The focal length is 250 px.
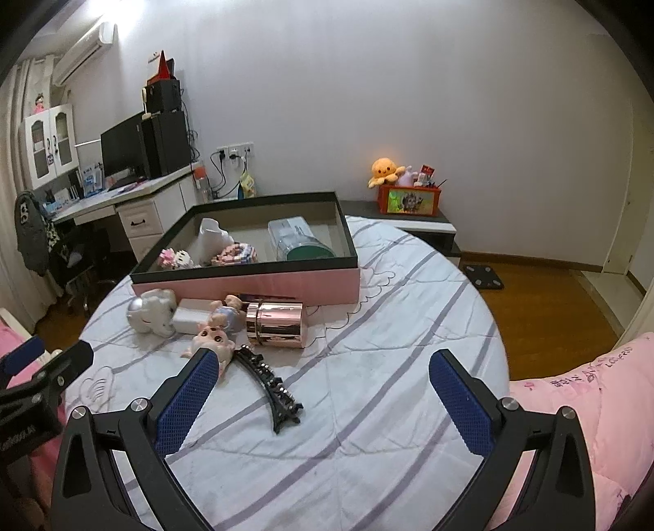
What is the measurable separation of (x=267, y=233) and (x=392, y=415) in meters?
0.352

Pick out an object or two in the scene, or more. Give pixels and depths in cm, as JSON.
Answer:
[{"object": "box", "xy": [245, 282], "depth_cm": 25.9}]

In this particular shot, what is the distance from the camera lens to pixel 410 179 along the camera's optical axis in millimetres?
1198

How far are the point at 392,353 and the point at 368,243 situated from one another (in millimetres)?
207

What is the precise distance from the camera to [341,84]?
3.499 feet

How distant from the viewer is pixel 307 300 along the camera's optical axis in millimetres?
277

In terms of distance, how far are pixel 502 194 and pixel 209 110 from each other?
6.452 ft

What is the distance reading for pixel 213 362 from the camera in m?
0.103

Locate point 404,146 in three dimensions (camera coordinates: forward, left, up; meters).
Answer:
(1.253, -0.473, 0.771)

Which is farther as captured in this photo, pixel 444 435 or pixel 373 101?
pixel 373 101

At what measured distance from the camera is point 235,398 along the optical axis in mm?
188

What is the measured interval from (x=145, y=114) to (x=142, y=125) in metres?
0.066

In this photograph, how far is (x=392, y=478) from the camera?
0.129 metres

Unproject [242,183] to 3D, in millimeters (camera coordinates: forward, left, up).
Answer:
(1278, 441, 541)

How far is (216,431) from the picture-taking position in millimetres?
161

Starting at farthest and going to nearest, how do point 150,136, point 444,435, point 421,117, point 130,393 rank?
point 421,117
point 150,136
point 130,393
point 444,435

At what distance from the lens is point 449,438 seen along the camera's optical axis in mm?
147

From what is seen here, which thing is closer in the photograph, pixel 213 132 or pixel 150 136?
pixel 150 136
